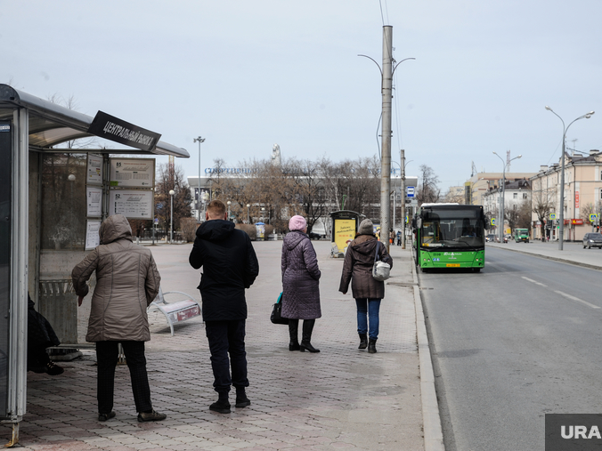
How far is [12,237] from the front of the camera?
4457mm

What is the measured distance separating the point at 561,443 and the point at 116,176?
5.87 metres

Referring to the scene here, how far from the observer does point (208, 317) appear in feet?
18.0

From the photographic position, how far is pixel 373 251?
27.5ft

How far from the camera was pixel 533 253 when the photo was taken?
134ft

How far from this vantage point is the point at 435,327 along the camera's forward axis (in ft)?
35.7

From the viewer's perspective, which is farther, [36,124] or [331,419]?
[36,124]

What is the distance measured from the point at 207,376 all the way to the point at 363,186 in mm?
66078

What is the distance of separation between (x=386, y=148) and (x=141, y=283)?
1439 cm

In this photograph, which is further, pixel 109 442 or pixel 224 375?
pixel 224 375

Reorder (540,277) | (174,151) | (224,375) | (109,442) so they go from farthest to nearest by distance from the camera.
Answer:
(540,277) → (174,151) → (224,375) → (109,442)

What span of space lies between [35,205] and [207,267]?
3.07m

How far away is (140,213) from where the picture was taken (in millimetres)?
7847

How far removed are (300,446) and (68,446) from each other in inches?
66.2

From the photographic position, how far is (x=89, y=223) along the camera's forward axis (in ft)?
24.7

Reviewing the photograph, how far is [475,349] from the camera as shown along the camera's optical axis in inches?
344

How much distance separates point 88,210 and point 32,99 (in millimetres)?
3083

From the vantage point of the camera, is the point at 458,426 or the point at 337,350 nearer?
the point at 458,426

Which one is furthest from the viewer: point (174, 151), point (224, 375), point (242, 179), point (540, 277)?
point (242, 179)

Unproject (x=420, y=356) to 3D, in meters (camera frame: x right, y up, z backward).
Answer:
(1.53, -1.67, -7.73)

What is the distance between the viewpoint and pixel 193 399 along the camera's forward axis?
5763mm

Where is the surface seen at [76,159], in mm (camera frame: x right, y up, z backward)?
(-2765, 811, -7526)

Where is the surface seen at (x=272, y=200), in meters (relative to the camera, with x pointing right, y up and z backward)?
(-3.52, 3.13, -76.50)
